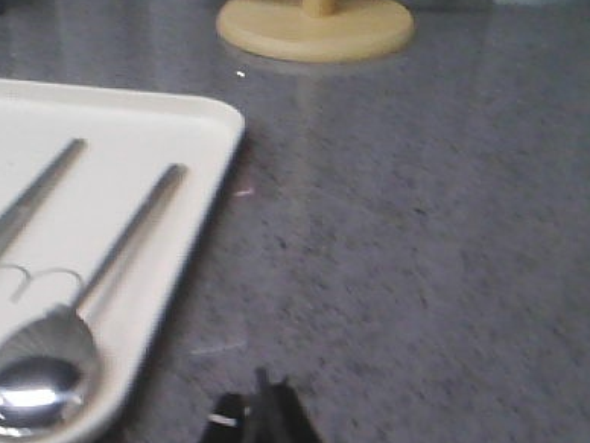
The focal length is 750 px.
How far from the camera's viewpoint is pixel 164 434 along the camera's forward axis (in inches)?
9.20

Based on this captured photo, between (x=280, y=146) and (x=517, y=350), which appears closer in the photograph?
(x=517, y=350)

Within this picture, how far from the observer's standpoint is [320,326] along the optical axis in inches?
11.10

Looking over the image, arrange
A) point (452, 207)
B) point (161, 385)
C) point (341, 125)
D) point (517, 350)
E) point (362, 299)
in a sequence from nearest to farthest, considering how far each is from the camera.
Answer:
point (161, 385) < point (517, 350) < point (362, 299) < point (452, 207) < point (341, 125)

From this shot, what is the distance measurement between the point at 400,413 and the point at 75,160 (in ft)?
0.719

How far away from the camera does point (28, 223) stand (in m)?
0.330

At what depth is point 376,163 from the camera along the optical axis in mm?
396

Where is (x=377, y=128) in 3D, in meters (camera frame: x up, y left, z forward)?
(0.053, -0.047, 0.432)

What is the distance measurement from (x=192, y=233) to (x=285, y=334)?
0.205 ft

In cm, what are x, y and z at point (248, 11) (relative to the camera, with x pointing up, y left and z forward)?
(15.9, 3.5, 57.1)

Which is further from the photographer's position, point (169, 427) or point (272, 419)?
point (169, 427)

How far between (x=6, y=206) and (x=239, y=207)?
0.108 m

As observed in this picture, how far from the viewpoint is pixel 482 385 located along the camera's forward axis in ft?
0.856

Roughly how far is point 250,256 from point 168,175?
73 mm

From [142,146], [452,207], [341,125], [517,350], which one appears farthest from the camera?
[341,125]

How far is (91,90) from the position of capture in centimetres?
42.7

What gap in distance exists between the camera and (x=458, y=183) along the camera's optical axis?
38.2 cm

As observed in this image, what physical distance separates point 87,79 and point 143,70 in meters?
0.038

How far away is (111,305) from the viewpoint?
285mm

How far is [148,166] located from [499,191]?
0.175 metres

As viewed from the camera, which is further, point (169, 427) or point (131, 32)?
point (131, 32)

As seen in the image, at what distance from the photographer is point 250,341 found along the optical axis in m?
0.272

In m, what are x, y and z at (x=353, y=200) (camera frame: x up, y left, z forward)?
(0.010, -0.028, 0.363)
